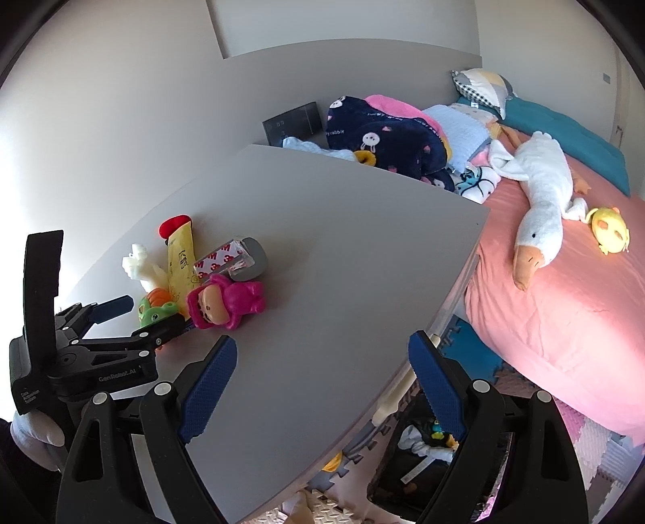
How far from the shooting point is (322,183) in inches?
12.12

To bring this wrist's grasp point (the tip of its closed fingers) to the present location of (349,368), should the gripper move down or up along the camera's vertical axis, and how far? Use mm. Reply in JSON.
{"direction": "down", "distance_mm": 29}

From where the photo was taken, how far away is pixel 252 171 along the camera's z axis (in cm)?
38.0

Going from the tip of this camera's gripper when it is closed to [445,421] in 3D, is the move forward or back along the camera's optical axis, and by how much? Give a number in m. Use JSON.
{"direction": "back", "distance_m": 0.062}

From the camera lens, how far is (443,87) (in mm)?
988

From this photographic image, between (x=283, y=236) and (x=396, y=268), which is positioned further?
(x=283, y=236)

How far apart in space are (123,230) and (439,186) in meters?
0.65

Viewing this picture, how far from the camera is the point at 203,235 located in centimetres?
28.7

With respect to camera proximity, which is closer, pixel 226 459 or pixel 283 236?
pixel 226 459

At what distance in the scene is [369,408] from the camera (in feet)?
0.46

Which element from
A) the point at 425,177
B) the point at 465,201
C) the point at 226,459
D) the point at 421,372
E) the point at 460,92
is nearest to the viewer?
the point at 421,372

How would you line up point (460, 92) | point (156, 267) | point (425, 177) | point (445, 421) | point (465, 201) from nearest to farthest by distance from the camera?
point (445, 421) → point (156, 267) → point (465, 201) → point (425, 177) → point (460, 92)

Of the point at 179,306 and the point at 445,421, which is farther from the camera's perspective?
the point at 179,306

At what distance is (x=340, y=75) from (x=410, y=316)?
0.70m

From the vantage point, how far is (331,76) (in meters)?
0.53

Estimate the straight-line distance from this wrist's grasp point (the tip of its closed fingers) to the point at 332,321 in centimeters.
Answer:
5.4

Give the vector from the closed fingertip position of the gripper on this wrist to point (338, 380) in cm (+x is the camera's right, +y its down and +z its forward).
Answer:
(1.0, 3.6, 2.5)

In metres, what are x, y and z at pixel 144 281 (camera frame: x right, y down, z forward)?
(-0.185, 0.010, 0.208)

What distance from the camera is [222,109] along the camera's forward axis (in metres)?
0.40

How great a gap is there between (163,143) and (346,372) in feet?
1.57

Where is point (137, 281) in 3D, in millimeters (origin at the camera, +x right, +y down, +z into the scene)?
(-243, 13, 261)

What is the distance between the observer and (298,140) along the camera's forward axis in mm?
546

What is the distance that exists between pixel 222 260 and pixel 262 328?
79 mm

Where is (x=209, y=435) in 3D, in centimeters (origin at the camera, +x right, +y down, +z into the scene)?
(-8.1, 11.9, 13.7)

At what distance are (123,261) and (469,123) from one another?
105.4cm

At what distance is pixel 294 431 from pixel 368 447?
73.6cm

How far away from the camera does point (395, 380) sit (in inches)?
6.01
